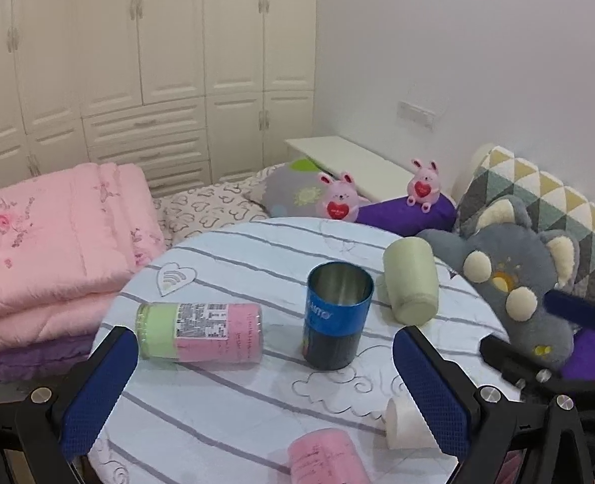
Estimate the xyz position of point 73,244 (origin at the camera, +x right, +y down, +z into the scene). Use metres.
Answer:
(-0.652, 0.007, 0.735)

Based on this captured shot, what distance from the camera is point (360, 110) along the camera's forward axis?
5.574 ft

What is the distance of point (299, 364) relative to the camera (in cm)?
32.9

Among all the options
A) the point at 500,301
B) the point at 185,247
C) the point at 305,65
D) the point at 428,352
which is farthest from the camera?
the point at 305,65

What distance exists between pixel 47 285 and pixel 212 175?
1544mm

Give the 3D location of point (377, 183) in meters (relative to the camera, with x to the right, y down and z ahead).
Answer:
(0.365, -0.262, 1.351)

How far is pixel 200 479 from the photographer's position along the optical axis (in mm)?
206

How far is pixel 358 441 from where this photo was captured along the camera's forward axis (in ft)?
0.83

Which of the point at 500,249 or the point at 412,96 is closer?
the point at 500,249

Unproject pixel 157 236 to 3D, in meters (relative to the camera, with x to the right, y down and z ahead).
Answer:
(-0.469, -0.017, 0.968)

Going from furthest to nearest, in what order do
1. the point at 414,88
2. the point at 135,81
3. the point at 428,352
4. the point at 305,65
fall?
the point at 305,65 > the point at 135,81 > the point at 414,88 > the point at 428,352

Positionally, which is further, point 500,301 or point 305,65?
point 305,65

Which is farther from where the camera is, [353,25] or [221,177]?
[221,177]

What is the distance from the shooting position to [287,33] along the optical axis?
1.72 m

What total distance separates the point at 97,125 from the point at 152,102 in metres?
0.36

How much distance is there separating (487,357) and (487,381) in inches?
9.64

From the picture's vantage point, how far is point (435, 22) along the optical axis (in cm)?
103.5

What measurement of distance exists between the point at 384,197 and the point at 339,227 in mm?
736

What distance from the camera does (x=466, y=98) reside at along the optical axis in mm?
1067

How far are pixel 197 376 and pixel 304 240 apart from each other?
0.29 meters

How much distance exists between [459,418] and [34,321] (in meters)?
0.92

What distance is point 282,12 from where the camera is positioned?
5.317 feet

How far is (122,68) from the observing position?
1.37 m
